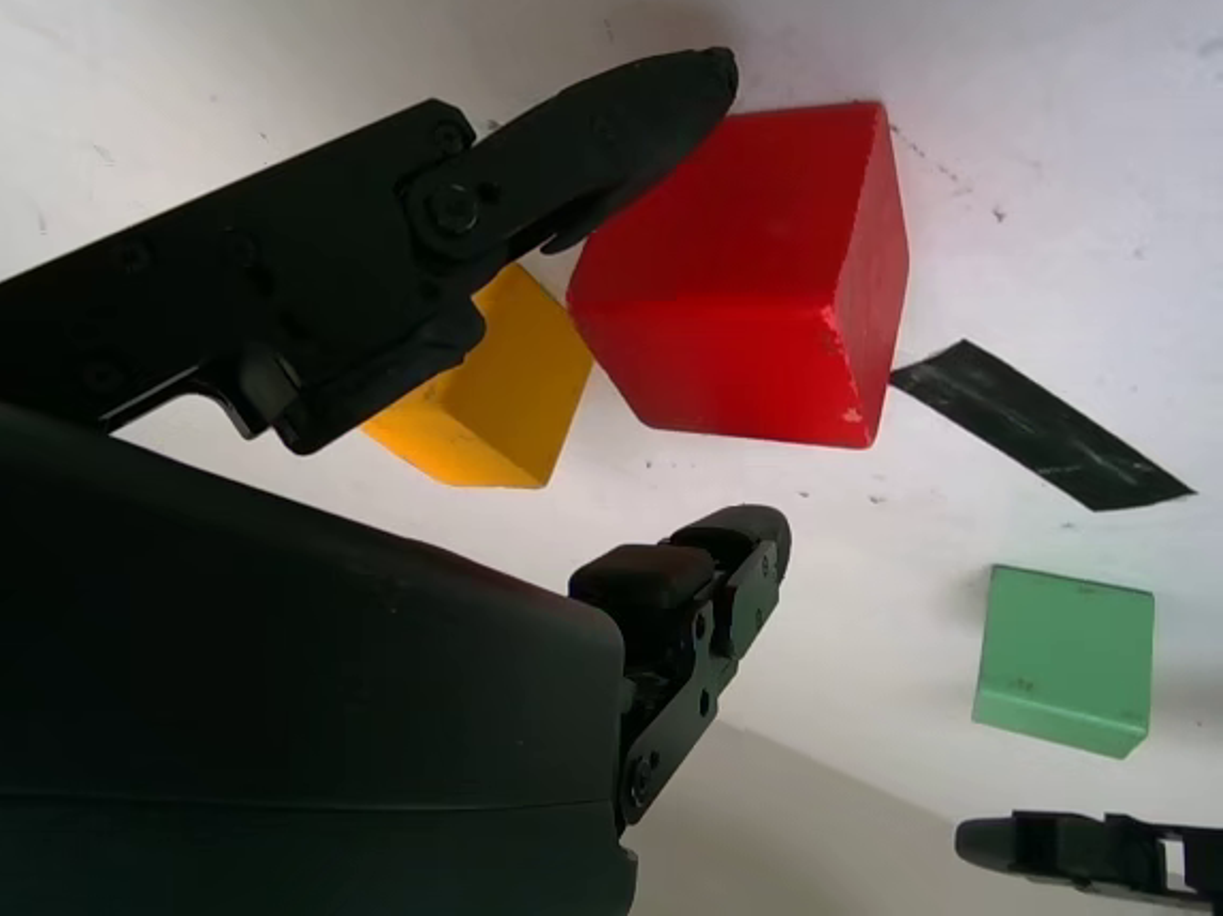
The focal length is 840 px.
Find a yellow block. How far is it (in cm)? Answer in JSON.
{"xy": [498, 391], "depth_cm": 22.2}
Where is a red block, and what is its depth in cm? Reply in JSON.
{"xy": [752, 274], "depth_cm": 13.5}
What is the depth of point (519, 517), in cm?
45.8
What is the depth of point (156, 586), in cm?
5.5
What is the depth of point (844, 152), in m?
0.14
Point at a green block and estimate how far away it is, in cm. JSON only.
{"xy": [1063, 660], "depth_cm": 27.2}
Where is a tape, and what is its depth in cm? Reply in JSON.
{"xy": [1040, 428], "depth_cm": 21.5}
